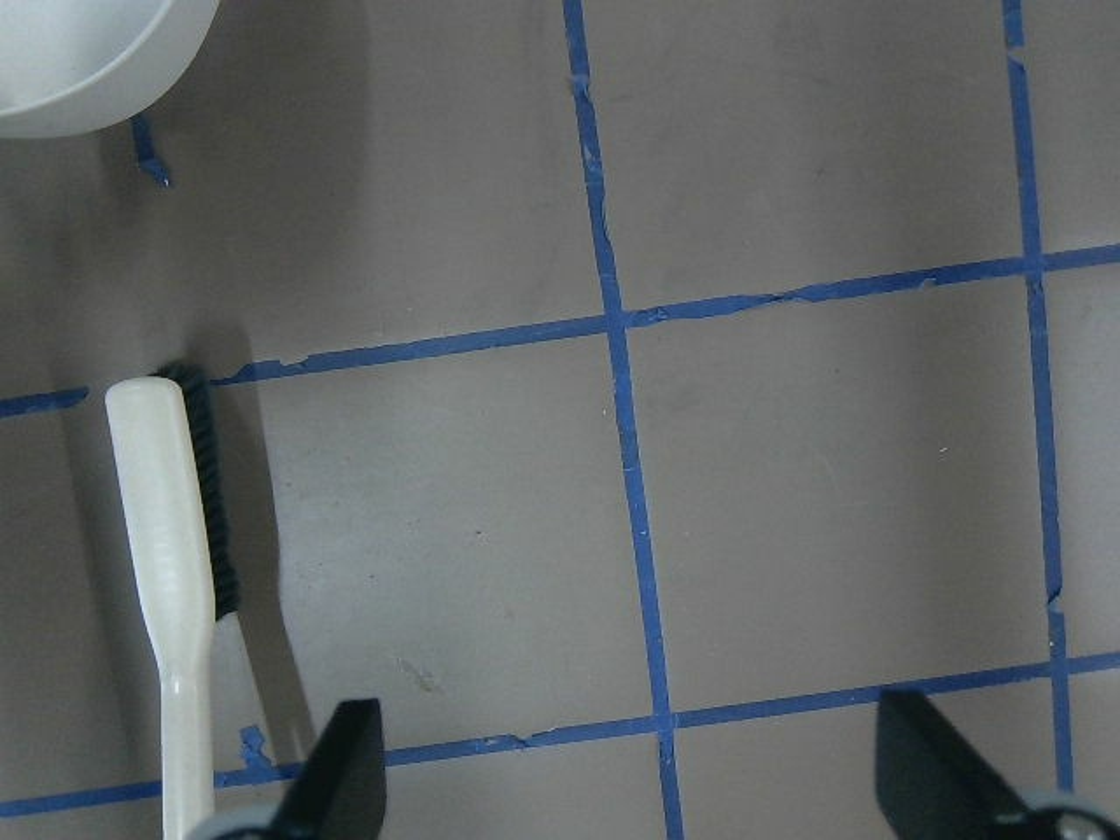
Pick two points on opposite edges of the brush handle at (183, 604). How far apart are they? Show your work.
Real size ~ 3.6 cm
Opposite edges: (143, 610), (214, 601)
Size in pixels = sqrt((214 - 143)**2 + (610 - 601)**2) = 72 px
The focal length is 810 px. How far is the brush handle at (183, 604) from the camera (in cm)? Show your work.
Depth = focal length * real size / size in pixels = 810 * 3.6 / 72 = 40.5 cm
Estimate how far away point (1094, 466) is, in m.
0.469
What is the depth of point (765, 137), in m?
0.447
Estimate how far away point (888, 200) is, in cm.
45.1
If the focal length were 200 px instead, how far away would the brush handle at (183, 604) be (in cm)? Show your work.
Depth = focal length * real size / size in pixels = 200 * 3.6 / 72 = 10.0 cm
